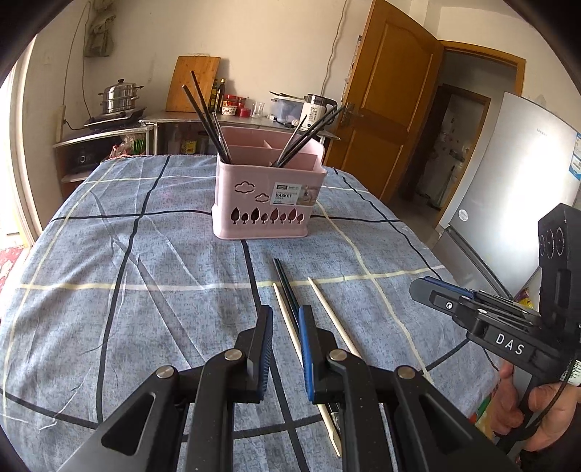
Find which of the surface at (280, 405) and the surface at (293, 249) lies farther from the camera. -> The surface at (293, 249).
what is distance of the surface at (298, 360) to the camera
Answer in cm. -> Approx. 19.6 cm.
The surface at (280, 405) and the surface at (328, 249): distance (cm)? -> Approx. 23.6 cm.
Quick one: the surface at (215, 422) or the surface at (328, 249), which is farther out from the camera? -> The surface at (328, 249).
Which is further into the scene, the surface at (394, 300) or the surface at (332, 73)? -> The surface at (332, 73).
I'd like to know the distance between the surface at (298, 360) and the surface at (394, 300). Answer in cm. -> Approx. 17.2 cm.
What is the Euclidean distance between the surface at (215, 422) and the surface at (293, 249) (cm)? -> Approx. 28.0 cm.
